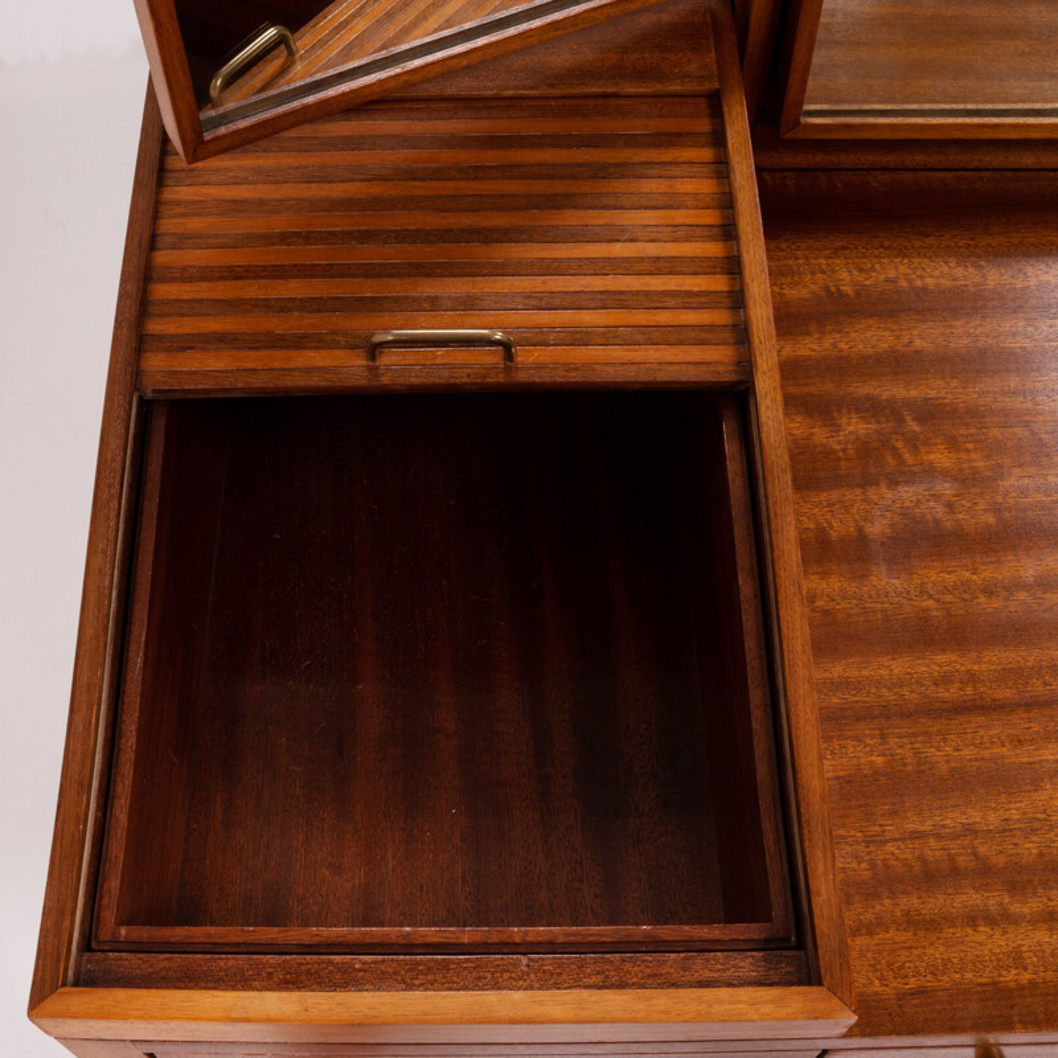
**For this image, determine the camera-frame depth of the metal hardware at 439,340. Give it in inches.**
I'd estimate 38.8 in.

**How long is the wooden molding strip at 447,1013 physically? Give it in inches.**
It comes to about 16.3 in.

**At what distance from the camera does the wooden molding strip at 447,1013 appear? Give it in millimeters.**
865 mm from the camera.

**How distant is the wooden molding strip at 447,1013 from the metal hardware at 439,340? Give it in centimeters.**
Approximately 37.4 cm.

